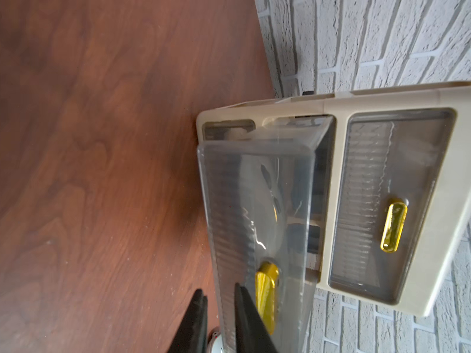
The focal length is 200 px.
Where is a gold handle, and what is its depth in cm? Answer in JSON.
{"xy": [396, 209], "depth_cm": 17.9}
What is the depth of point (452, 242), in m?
0.17
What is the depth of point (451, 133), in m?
0.15
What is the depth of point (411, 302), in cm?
20.3
